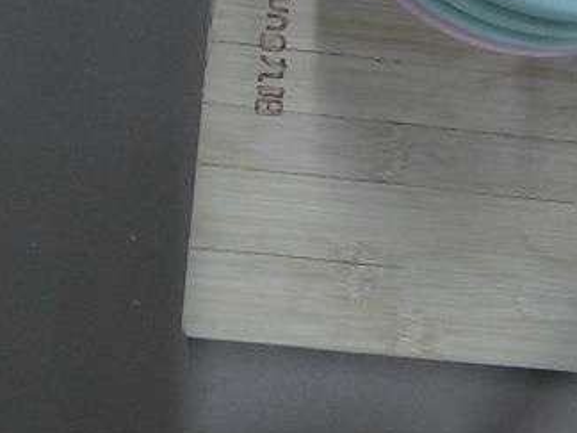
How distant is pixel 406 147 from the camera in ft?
0.978

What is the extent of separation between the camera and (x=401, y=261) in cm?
30.4

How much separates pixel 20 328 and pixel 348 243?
0.131 metres

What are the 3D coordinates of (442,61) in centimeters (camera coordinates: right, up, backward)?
(5.6, 5.6, -29.3)

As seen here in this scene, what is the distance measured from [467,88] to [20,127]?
168mm

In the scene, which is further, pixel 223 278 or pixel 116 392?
pixel 116 392

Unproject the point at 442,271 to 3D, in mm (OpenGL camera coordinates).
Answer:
(57, -21, -303)

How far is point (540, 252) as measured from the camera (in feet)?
0.987

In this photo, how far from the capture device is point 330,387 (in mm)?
325

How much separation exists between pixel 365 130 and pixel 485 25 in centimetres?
9.0

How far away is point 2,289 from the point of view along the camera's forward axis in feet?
1.073

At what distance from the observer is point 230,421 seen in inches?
12.94

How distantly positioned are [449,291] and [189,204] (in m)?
0.104

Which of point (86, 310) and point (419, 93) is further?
point (86, 310)

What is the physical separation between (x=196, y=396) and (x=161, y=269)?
51 mm

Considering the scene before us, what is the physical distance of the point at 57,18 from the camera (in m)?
0.313

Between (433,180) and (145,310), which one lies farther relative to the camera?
(145,310)

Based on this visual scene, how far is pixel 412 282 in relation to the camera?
0.999ft

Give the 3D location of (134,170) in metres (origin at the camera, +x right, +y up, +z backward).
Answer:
(-0.058, 0.018, -0.318)

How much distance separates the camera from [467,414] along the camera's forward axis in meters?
0.323
